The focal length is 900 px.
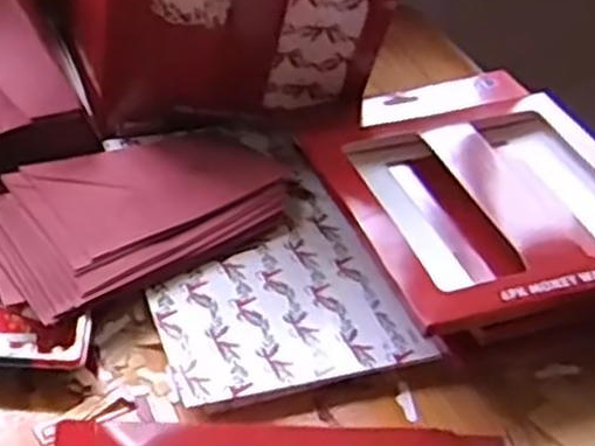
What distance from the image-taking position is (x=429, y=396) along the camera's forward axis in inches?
21.69

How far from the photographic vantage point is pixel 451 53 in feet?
2.856

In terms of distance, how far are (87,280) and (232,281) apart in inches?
3.79

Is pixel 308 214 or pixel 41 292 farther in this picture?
pixel 308 214

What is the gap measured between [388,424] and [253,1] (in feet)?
1.071

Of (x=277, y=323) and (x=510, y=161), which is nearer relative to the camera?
(x=277, y=323)

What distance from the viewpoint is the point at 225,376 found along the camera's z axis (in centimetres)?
52.0

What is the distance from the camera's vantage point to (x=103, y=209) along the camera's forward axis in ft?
1.903

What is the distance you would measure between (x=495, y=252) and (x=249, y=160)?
195mm

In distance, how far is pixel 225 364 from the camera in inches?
20.74

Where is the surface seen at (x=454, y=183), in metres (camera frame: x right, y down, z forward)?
(0.102, -0.026, 0.614)

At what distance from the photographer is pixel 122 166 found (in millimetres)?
622

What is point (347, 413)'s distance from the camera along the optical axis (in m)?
0.534

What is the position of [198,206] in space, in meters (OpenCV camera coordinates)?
(-0.069, -0.012, 0.618)

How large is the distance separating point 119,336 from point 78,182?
0.376ft

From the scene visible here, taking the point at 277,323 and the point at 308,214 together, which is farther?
the point at 308,214

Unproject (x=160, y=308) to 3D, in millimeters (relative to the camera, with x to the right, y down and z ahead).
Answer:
(-85, 54, 556)

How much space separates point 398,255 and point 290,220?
0.361ft

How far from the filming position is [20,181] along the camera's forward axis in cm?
56.8

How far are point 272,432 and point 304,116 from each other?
296 mm

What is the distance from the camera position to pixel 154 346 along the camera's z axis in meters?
0.541
